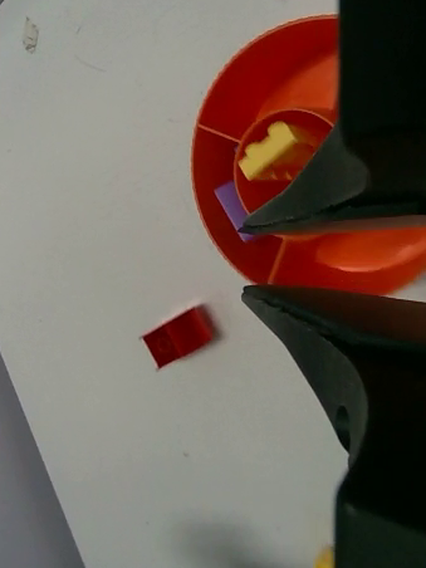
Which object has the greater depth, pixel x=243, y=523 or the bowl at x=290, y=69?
pixel x=243, y=523
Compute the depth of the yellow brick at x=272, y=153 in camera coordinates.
about 22.8 centimeters
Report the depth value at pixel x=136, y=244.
about 45.7 centimeters
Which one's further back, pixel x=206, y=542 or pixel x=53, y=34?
pixel x=206, y=542
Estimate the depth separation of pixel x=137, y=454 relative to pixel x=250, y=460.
about 8.5 centimeters
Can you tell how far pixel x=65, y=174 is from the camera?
about 48.4 centimeters
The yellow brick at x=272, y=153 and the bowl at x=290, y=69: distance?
about 8.6 centimeters
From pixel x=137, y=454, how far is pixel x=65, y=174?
about 30.3 centimeters
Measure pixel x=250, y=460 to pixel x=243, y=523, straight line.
about 7.2 centimeters
